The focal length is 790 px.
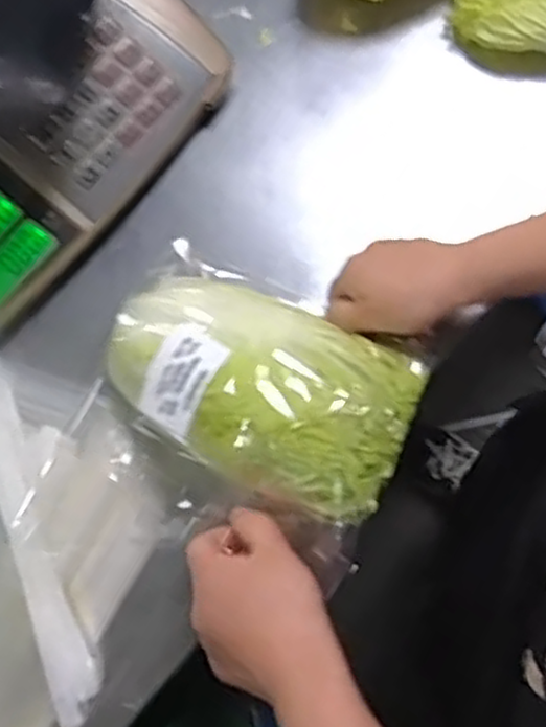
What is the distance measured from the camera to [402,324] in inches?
18.27

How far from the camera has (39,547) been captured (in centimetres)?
53.4

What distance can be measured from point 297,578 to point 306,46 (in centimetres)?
40.7

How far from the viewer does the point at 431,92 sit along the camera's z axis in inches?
23.99

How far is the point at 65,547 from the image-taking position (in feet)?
1.776

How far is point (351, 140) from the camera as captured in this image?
1.993 feet

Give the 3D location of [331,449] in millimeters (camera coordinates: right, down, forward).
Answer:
(34, 47, 454)

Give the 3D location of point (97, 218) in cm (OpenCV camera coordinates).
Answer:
(-12.4, -10.6, 57.0)

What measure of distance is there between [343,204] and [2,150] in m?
0.248

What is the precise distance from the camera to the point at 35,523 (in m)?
0.536

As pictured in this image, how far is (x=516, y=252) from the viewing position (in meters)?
0.429

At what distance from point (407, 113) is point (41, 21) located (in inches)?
10.94

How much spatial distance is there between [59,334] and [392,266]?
0.806 ft

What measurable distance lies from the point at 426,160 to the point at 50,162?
11.06 inches

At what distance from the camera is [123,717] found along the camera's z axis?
0.496 metres

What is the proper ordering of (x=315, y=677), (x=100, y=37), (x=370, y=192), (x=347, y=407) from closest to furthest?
(x=315, y=677) < (x=347, y=407) < (x=100, y=37) < (x=370, y=192)

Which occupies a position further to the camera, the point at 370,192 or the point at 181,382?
the point at 370,192

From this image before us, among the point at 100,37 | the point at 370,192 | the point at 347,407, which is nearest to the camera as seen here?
the point at 347,407

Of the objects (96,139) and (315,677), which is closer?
(315,677)

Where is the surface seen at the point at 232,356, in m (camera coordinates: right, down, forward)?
(-0.022, -0.006, 0.467)

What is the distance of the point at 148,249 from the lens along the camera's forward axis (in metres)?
0.589

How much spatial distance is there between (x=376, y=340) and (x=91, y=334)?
0.215 metres

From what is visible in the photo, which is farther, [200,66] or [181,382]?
[200,66]
